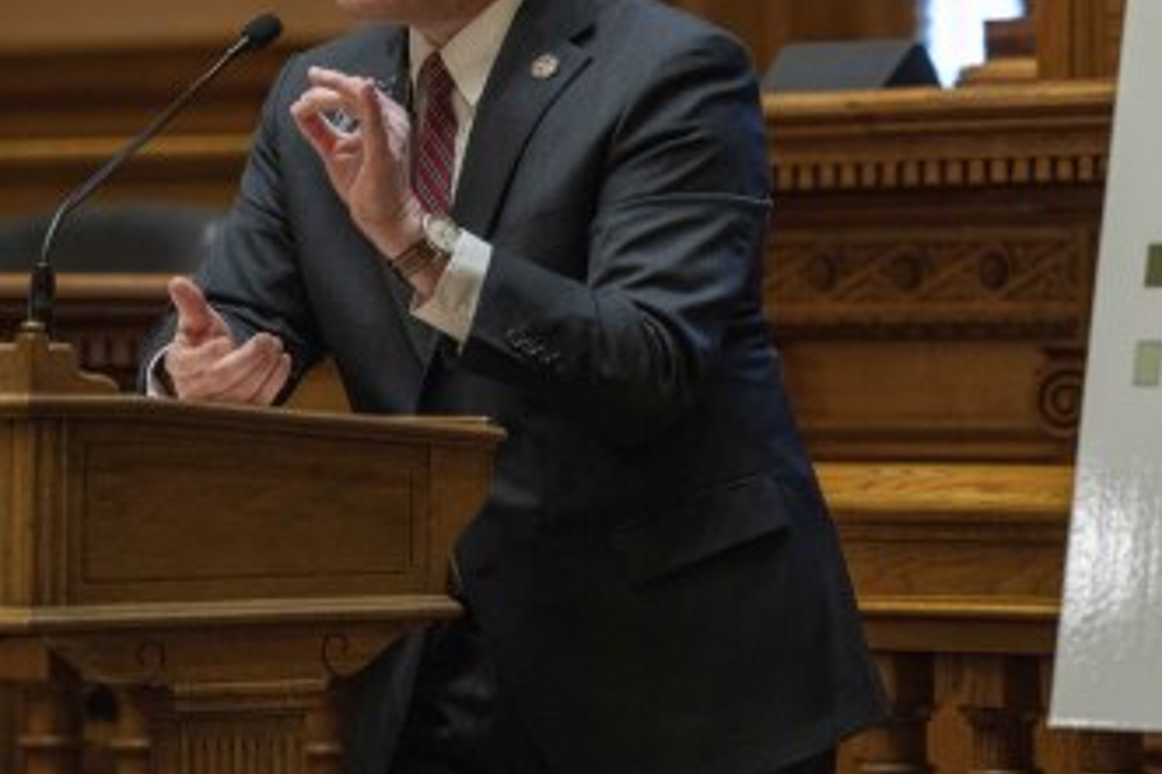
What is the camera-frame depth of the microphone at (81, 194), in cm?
568.1
